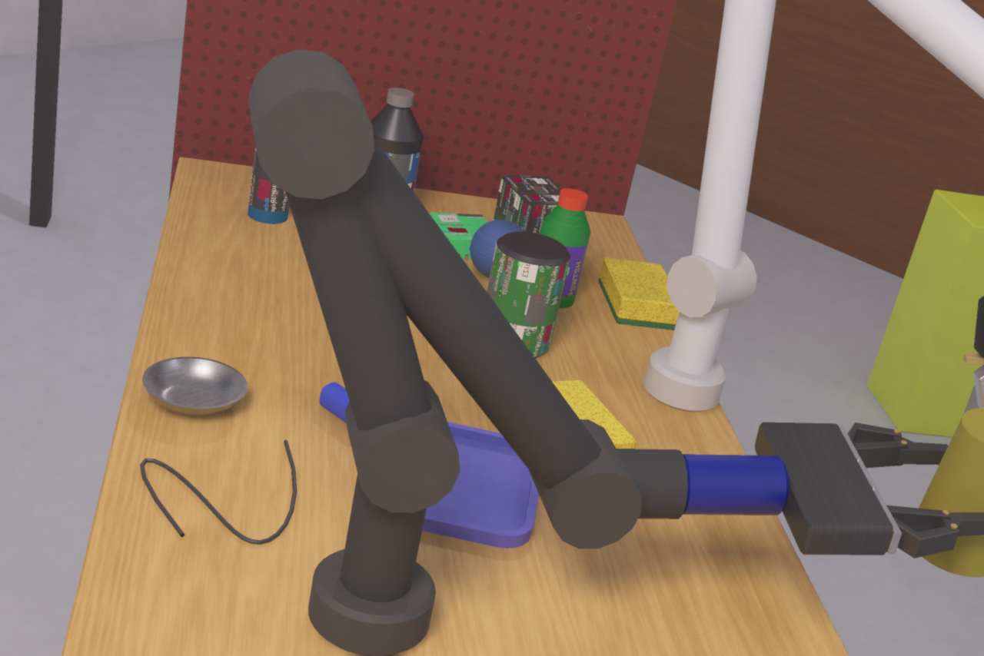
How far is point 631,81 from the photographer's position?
5.809 feet

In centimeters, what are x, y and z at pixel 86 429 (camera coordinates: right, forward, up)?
(-80.3, 276.9, -20.2)

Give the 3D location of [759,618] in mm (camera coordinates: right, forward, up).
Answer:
(206, 1075, -224)

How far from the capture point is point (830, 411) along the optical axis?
3.457 metres

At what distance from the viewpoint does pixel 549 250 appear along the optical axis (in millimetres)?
1368

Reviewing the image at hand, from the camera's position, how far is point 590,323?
149.7 cm

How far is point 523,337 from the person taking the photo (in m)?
1.375

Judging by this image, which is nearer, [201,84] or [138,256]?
[201,84]

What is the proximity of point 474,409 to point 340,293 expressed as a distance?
0.463 metres

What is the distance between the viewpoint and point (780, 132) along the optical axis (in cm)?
453.1

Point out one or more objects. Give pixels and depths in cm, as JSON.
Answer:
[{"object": "bowl", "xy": [194, 385], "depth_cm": 122.1}, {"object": "can", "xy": [529, 285], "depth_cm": 135.0}]

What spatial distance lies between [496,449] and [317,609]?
30.6 centimetres

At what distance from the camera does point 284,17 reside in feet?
5.523

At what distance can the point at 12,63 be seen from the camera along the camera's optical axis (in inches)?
182.33

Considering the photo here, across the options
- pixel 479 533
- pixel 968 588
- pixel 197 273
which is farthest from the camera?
pixel 968 588

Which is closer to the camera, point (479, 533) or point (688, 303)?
point (479, 533)

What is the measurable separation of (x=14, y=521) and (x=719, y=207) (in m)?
1.644

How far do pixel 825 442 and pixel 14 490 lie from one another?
1.876 meters
